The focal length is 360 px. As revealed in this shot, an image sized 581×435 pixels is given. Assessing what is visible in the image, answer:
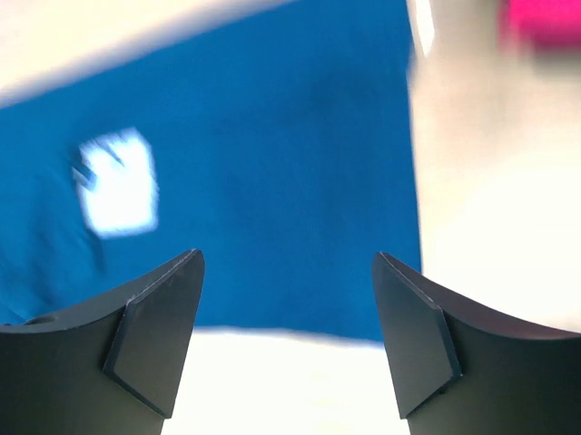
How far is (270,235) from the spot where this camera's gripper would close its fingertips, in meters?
0.192

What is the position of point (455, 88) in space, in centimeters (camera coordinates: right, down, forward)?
(13.0, -10.2, 28.0)

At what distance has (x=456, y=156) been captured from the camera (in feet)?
0.932

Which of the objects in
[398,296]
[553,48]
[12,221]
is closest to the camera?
[398,296]

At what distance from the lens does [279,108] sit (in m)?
0.328

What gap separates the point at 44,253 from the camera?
0.441 metres

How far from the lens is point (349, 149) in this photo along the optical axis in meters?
0.311

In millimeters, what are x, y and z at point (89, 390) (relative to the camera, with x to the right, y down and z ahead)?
(-39, 33, 68)

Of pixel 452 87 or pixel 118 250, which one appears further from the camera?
pixel 118 250

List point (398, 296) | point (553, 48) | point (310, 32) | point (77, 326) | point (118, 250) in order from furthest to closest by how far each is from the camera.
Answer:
1. point (118, 250)
2. point (310, 32)
3. point (553, 48)
4. point (398, 296)
5. point (77, 326)

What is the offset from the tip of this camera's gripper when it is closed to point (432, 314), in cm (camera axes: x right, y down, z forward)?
(3.7, 0.6, -6.4)

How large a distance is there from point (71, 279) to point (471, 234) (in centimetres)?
44.3

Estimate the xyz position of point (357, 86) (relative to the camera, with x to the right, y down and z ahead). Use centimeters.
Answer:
(5.6, -11.2, 30.5)

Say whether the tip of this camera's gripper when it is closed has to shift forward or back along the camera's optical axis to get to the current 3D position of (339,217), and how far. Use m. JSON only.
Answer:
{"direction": "forward", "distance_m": 0.169}

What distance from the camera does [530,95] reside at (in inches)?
10.41

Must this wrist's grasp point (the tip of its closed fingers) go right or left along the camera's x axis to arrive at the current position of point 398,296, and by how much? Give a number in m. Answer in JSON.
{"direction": "right", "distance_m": 0.037}

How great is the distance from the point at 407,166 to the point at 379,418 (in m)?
0.229

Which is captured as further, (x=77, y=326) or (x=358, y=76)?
(x=358, y=76)

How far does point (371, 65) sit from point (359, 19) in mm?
41

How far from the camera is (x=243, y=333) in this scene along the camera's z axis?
360 mm

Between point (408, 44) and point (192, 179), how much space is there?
23.6cm

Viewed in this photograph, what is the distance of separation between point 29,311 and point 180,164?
0.972 ft

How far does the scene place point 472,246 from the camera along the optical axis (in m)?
0.285

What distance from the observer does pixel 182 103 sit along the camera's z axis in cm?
36.1

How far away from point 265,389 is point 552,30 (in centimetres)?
38.3

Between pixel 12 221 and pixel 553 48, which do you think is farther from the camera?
pixel 12 221

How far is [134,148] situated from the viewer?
0.384 meters
